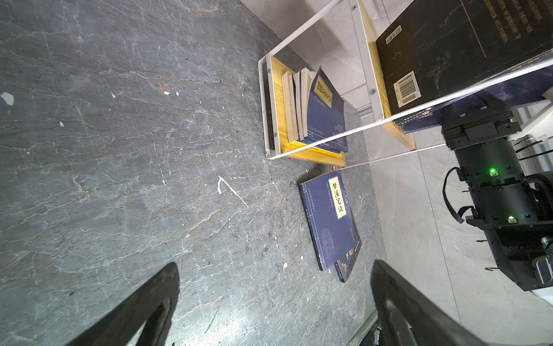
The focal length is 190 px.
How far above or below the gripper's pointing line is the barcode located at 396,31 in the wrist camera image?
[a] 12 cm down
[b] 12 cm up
[b]
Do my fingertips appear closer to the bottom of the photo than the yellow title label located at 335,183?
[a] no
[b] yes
[b]
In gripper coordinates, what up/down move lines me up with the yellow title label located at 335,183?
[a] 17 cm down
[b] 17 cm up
[a]
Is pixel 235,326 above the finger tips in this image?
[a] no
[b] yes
[a]
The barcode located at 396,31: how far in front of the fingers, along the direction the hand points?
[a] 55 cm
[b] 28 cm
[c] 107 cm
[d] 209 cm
[b]
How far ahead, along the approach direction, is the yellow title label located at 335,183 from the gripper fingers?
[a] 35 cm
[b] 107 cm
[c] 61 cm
[a]
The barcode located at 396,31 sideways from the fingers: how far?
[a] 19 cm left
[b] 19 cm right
[b]
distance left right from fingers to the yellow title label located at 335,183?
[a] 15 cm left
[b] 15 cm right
[b]
